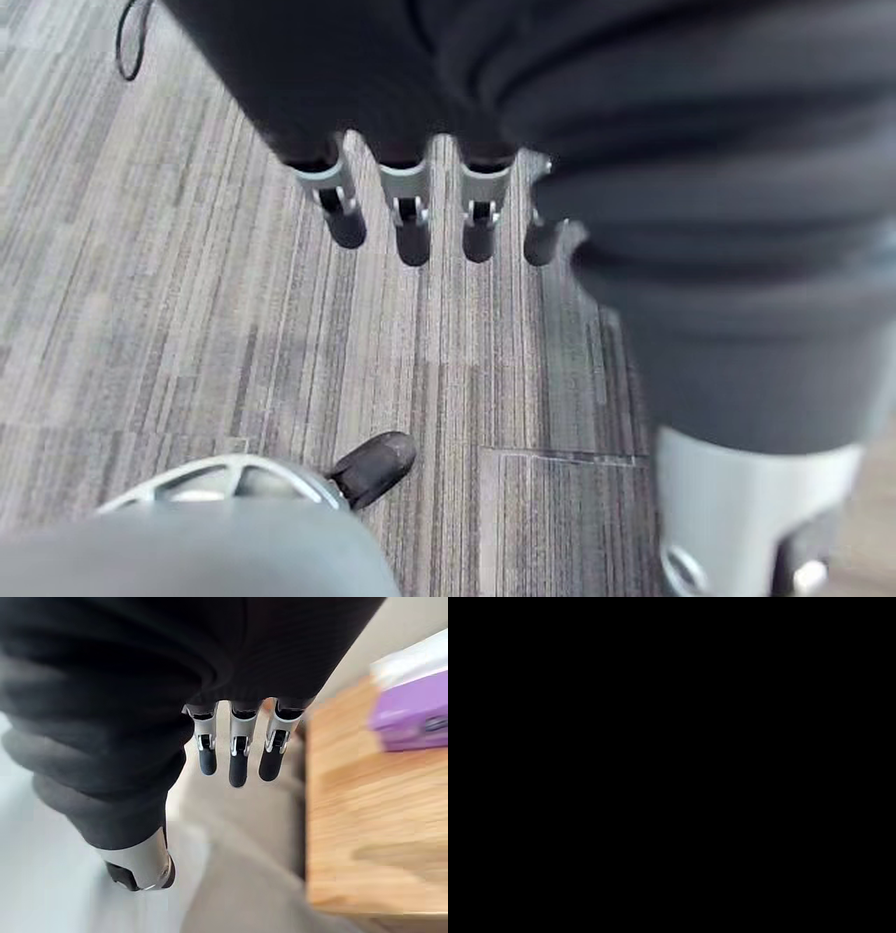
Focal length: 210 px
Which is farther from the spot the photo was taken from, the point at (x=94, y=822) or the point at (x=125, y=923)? The point at (x=125, y=923).
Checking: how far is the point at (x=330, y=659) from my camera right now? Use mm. 75 mm.
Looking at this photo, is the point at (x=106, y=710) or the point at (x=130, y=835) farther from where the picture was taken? The point at (x=130, y=835).
